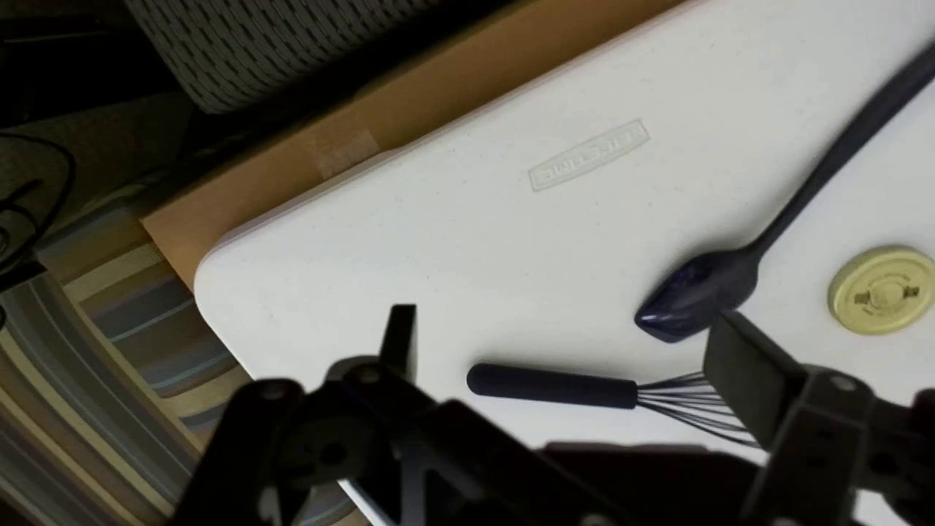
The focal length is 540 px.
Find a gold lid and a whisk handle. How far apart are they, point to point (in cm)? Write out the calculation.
Gold lid: at (881, 286), depth: about 36.7 cm
Whisk handle: at (494, 380), depth: about 40.6 cm
Difference in the image plane: about 27.3 cm
Depth difference = 40.6 - 36.7 = 3.9 cm
Distance = sqrt(difference in the image plane^2 + depth difference^2) = sqrt(27.3^2 + 3.9^2) = 27.6 cm
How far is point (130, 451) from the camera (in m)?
0.810
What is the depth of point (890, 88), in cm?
32.0
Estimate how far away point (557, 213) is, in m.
0.360
